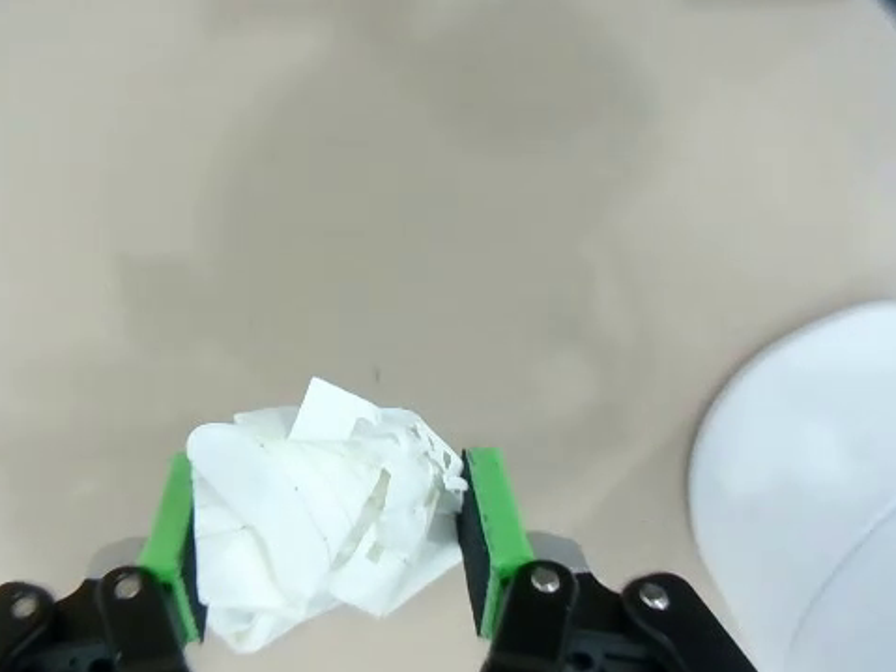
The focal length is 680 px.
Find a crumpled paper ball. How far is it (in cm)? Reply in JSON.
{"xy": [324, 521], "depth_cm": 12.9}
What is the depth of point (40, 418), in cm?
21.9
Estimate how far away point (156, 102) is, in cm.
17.6
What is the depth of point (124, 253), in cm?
19.5
